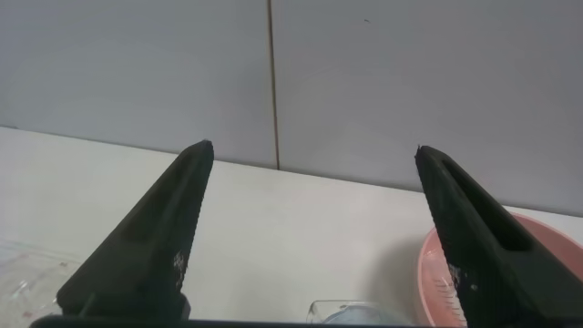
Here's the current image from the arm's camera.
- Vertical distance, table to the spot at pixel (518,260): 22.6cm
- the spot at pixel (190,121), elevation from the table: 6.2cm
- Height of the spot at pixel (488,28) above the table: 19.7cm
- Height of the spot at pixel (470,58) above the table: 17.3cm
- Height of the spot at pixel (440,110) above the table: 11.9cm
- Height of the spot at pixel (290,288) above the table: 0.0cm
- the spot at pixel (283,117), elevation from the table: 8.7cm
